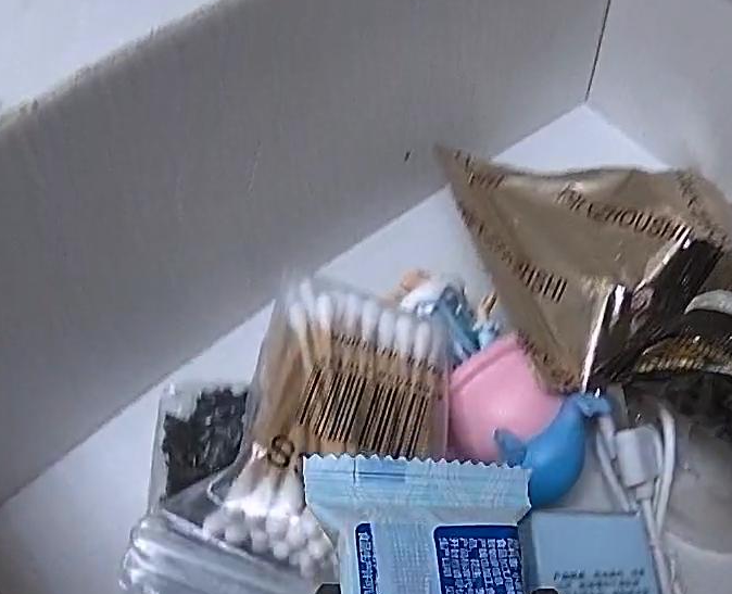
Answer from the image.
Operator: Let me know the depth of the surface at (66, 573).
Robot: I'd say 20.1 cm.
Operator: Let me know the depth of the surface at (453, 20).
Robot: I'd say 23.6 cm.
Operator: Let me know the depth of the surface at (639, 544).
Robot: I'd say 18.5 cm.
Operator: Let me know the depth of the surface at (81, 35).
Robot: I'd say 35.4 cm.
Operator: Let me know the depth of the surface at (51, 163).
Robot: I'd say 17.0 cm.
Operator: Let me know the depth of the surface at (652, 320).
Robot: I'd say 20.4 cm.
